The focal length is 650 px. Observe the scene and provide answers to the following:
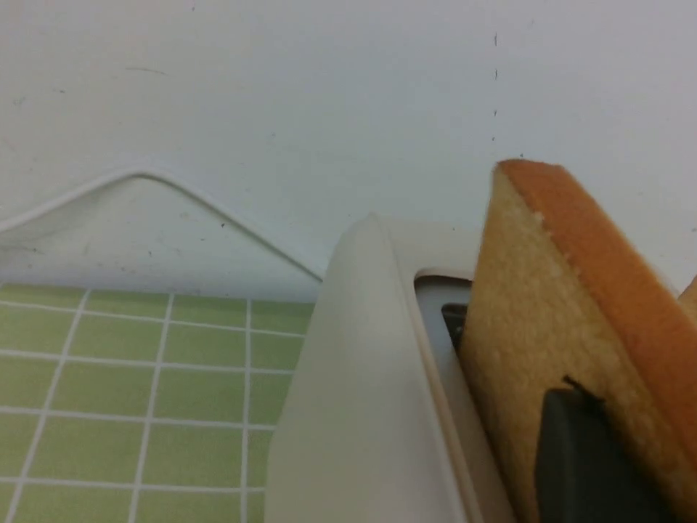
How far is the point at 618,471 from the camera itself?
8.8 centimetres

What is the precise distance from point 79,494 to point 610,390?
0.903 feet

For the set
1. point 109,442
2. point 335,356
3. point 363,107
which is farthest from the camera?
point 363,107

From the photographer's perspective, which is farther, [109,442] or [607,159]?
[607,159]

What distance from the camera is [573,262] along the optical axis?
0.107m

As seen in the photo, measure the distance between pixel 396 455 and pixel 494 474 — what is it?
0.022 meters

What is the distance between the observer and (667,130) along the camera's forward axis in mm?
427

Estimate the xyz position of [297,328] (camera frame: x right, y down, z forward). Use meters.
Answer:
(-0.034, 0.045, 0.443)

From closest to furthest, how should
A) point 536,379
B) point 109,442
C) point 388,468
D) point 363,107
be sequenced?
point 536,379 < point 388,468 < point 109,442 < point 363,107

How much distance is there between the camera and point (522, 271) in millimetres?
127

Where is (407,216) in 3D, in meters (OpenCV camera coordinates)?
(0.040, -0.030, 0.437)

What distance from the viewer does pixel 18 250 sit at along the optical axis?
1.364 ft

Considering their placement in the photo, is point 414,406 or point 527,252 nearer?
point 527,252

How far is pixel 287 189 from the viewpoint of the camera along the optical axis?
16.35 inches

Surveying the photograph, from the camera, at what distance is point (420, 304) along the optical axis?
200mm

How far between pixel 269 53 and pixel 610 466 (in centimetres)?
32.2

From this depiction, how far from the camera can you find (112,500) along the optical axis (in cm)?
30.3

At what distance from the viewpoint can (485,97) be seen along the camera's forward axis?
0.397m

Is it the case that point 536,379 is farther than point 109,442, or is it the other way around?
point 109,442

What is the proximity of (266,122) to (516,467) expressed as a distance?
0.966ft

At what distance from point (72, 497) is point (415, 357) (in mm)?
205

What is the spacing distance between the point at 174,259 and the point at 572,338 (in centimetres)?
36.2

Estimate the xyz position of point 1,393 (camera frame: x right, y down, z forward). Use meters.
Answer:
(-0.175, 0.067, 0.339)
